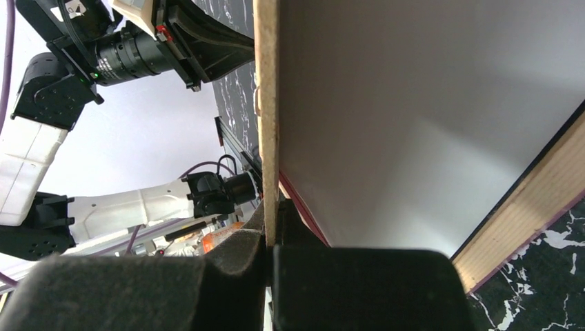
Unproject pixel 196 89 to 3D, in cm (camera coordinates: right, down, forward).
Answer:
(-12.5, -10.3, 38.8)

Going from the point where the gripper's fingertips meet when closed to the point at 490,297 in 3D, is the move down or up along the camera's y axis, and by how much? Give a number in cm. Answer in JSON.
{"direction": "down", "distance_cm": 6.4}

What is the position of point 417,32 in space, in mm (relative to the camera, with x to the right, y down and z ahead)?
(75, -82, 178)

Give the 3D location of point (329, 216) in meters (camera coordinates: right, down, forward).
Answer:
(0.045, 0.058, 0.368)

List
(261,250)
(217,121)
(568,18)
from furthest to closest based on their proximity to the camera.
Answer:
(217,121)
(568,18)
(261,250)

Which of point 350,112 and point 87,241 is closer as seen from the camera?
point 350,112

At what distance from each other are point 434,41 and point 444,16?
14 mm

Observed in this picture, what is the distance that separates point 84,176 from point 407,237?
82.5 cm

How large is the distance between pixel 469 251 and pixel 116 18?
410 millimetres

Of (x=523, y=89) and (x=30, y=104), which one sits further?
(x=30, y=104)

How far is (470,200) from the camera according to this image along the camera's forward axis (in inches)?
7.11

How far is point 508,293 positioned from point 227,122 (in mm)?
689

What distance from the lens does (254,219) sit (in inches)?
4.30

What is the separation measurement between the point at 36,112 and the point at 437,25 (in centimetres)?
42.3

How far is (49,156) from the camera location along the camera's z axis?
1.260 ft

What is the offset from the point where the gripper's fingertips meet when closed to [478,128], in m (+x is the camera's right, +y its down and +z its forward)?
(0.109, -0.039, 0.012)

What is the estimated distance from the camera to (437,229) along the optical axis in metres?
0.213

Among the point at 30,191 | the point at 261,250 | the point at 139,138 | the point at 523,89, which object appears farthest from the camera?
the point at 139,138

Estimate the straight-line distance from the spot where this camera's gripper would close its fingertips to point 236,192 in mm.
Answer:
470

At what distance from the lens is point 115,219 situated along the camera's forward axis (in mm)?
507

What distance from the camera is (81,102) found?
362 millimetres

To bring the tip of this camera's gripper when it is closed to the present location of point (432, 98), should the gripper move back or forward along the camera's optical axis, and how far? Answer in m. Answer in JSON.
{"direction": "forward", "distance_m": 0.032}

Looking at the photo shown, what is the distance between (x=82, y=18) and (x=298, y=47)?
0.230 metres

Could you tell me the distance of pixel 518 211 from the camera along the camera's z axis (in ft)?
0.511

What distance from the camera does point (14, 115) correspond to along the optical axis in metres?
0.339

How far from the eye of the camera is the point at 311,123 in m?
0.338
